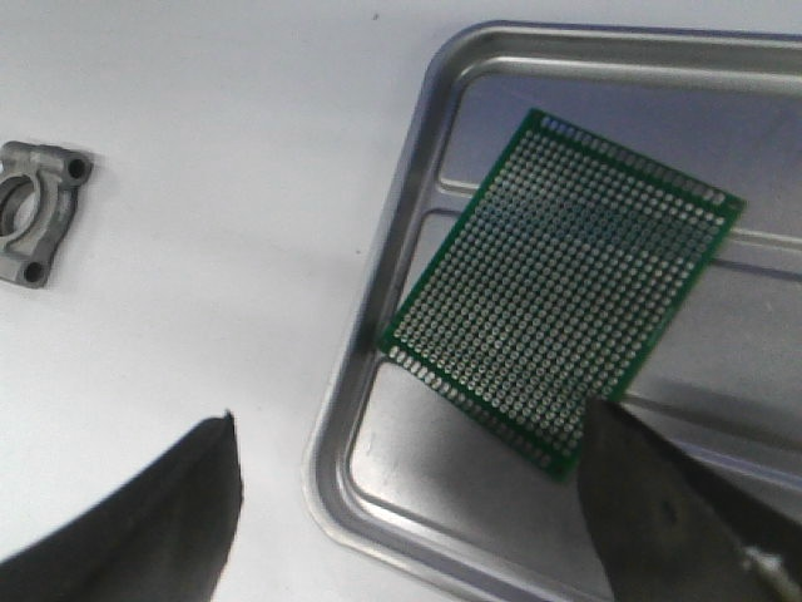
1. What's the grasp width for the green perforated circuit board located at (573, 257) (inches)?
2.4 inches
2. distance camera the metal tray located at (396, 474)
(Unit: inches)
6.5 inches
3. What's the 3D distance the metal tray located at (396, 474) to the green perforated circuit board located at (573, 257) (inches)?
2.9 inches
